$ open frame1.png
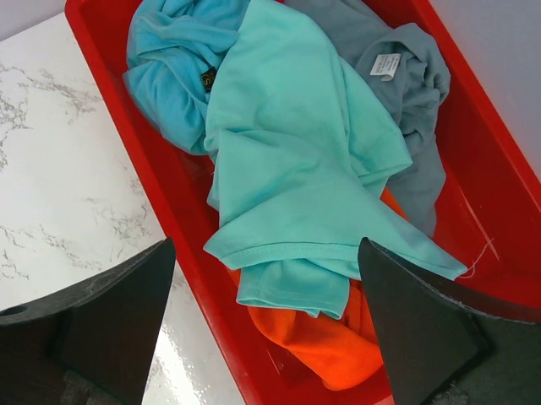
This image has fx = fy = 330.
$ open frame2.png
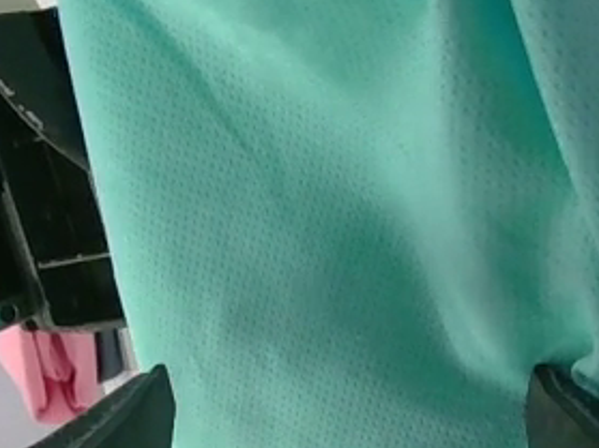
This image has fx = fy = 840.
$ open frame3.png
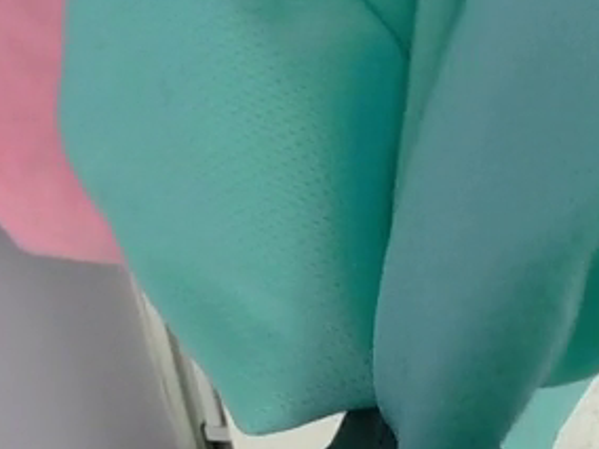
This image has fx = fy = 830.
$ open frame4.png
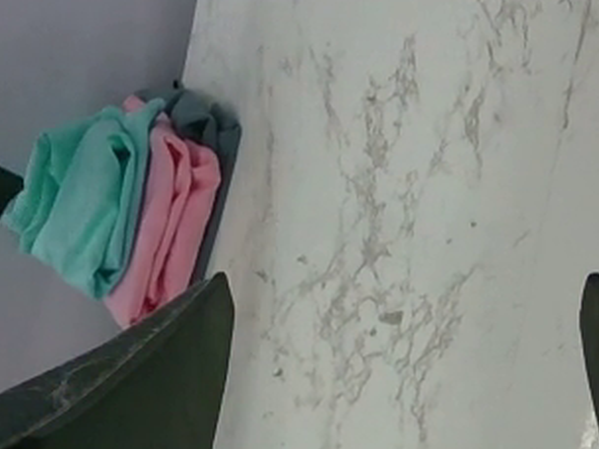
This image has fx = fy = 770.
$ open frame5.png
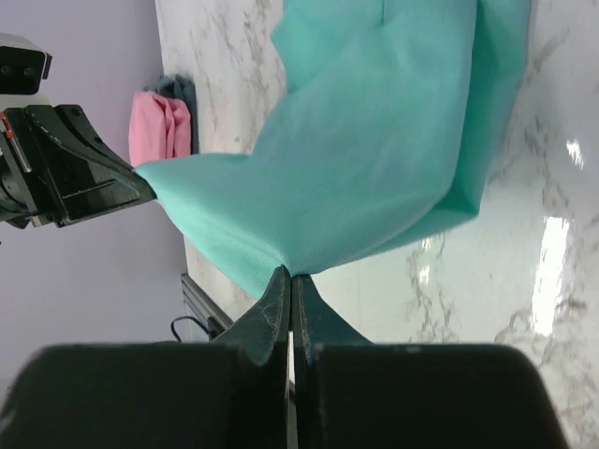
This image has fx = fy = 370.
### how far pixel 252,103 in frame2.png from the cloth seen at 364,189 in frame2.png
~0.026 metres

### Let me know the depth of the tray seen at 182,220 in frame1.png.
Close to 0.277 metres.

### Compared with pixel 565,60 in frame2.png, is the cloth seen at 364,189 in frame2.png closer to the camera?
no

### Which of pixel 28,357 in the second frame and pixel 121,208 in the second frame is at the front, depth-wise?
Pixel 121,208 in the second frame is in front.

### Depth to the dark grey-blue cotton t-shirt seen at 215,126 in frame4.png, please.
It's 0.728 metres away.

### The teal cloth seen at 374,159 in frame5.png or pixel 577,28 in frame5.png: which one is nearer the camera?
Closer: pixel 577,28 in frame5.png

